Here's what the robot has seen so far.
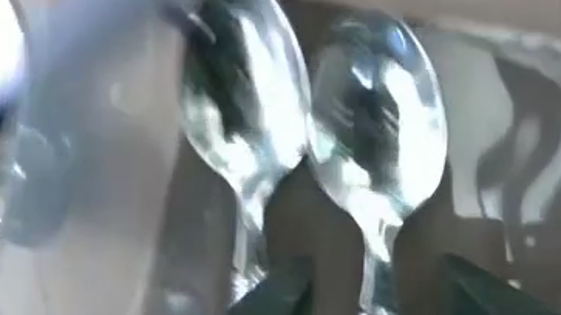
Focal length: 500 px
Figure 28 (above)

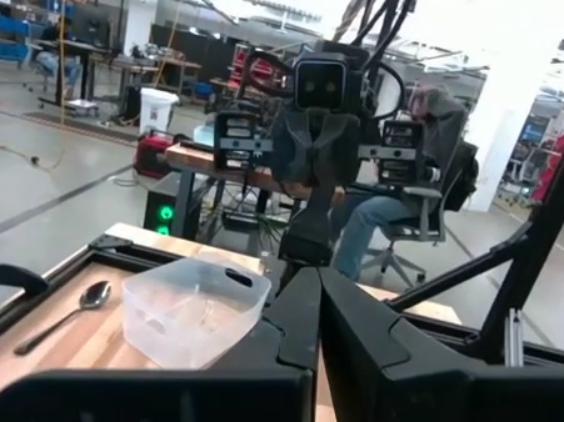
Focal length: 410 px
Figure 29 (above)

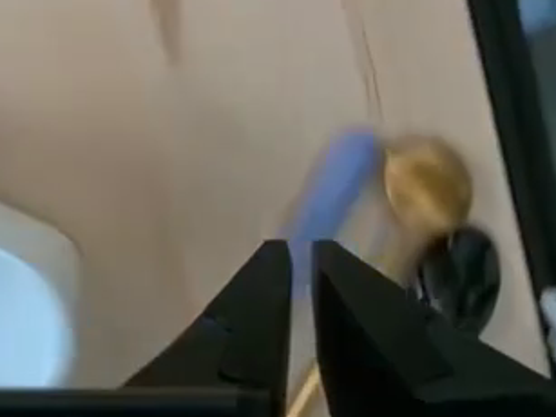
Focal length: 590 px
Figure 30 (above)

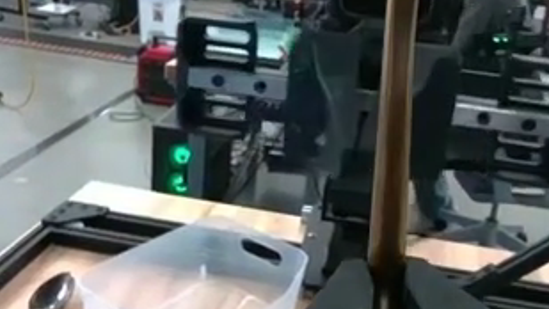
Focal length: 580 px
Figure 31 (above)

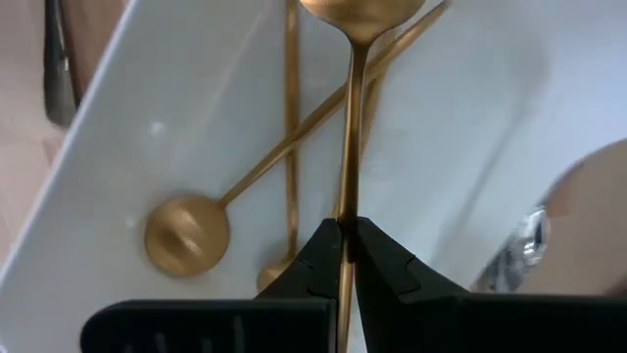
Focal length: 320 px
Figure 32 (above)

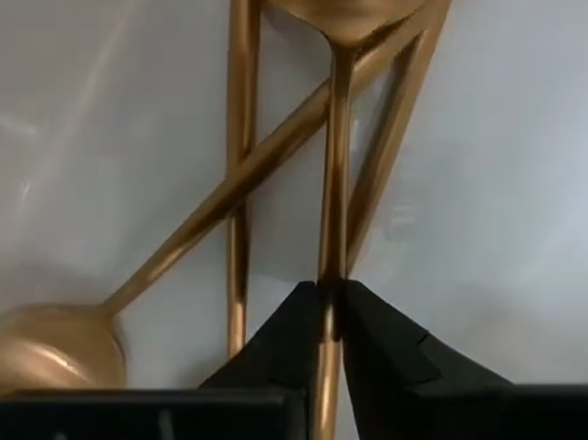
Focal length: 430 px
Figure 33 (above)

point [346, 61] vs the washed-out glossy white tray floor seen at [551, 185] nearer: point [346, 61]
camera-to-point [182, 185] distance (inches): 4.5
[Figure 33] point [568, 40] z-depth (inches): 4.3
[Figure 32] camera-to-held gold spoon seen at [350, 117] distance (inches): 4.0
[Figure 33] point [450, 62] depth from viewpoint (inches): 4.3
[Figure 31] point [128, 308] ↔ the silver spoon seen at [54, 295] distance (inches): 3.1
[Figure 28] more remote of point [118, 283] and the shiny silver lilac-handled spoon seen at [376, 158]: point [118, 283]
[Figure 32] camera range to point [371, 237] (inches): 3.4
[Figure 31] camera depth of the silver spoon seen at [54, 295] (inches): 24.3
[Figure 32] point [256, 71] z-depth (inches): 6.1
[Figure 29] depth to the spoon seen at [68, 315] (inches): 22.6
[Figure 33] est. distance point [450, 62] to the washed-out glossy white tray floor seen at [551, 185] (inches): 1.8
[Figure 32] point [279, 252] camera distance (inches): 7.0
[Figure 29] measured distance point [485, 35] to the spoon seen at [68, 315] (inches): 214.1
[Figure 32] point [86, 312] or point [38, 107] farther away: point [86, 312]
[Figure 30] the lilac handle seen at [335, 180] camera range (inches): 9.6
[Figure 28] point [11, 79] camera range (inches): 6.1
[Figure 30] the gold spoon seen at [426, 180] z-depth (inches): 9.8
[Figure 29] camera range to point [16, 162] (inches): 142.0
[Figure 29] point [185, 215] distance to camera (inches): 77.3
